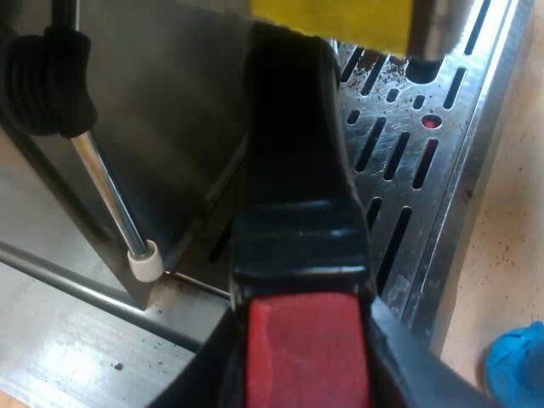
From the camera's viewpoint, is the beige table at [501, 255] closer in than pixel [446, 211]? No.
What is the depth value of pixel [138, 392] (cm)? 22.8
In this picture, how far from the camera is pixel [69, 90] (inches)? 5.8
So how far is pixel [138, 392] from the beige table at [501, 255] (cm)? 21.6
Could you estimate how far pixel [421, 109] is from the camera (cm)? 30.5
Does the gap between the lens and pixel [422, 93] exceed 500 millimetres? No.
